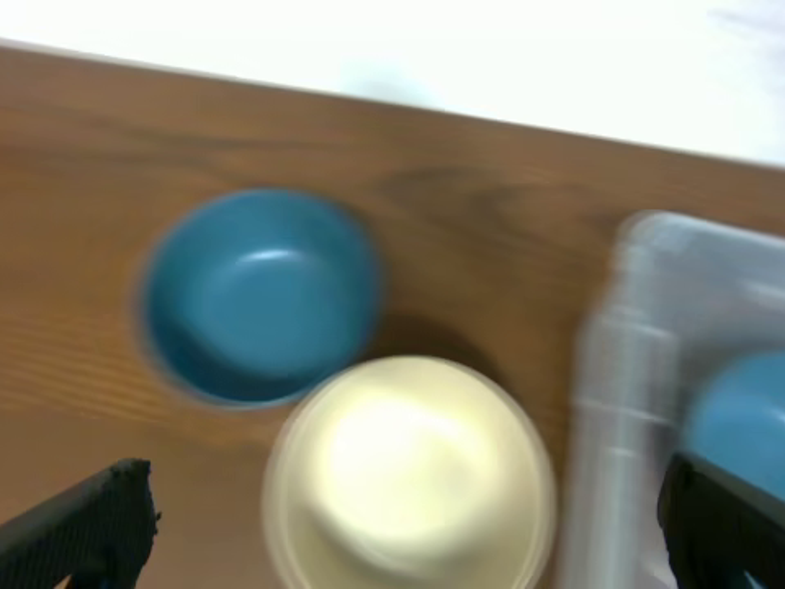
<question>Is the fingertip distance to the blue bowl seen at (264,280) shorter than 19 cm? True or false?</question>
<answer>False</answer>
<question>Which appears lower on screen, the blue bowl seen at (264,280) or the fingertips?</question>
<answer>The fingertips</answer>
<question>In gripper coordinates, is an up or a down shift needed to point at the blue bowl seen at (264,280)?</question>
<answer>Down</answer>
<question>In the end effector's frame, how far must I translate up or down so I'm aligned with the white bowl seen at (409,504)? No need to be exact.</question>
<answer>Down: 9 in</answer>
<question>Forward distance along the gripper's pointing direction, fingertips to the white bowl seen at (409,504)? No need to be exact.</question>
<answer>8 in</answer>
